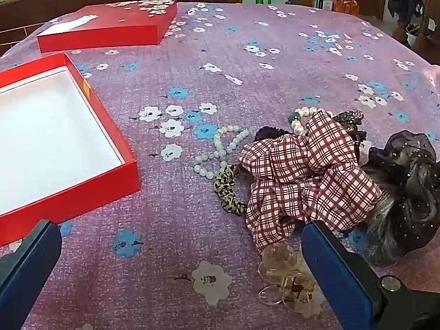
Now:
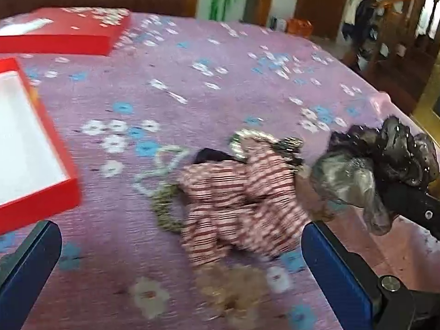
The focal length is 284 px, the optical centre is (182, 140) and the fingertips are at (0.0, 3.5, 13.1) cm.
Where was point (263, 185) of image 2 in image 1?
[325, 155]
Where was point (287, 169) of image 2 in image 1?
[348, 136]
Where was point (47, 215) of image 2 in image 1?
[105, 202]
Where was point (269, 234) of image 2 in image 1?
[335, 206]
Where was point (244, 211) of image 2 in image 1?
[307, 184]
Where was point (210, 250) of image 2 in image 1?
[274, 229]
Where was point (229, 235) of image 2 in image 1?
[293, 211]
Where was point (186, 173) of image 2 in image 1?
[246, 152]
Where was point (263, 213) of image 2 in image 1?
[327, 185]
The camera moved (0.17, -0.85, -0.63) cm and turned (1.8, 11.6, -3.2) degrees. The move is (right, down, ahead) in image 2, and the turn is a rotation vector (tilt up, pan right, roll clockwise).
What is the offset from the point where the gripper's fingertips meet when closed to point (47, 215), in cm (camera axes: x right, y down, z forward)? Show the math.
In image 1: (105, 202)
Lens distortion: too large to triangulate
Depth ~ 18.4 cm
Right of the camera ~ -9.8 cm
Down from the camera ~ 5.4 cm
From the fingertips = (right, down, depth) - fingertips = (-9.8, 5.4, 18.4) - (0.0, 3.5, 13.1) = (-9.8, 1.9, 5.3) cm
Between the fingers? no
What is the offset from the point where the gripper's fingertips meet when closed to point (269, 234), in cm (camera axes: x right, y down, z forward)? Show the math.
In image 1: (335, 206)
Lens distortion: too large to triangulate
Depth ~ 14.4 cm
Right of the camera ~ 4.7 cm
Down from the camera ~ 5.1 cm
From the fingertips = (right, down, depth) - fingertips = (4.7, 5.1, 14.4) - (0.0, 3.5, 13.1) = (4.7, 1.6, 1.3) cm
Between the fingers? no
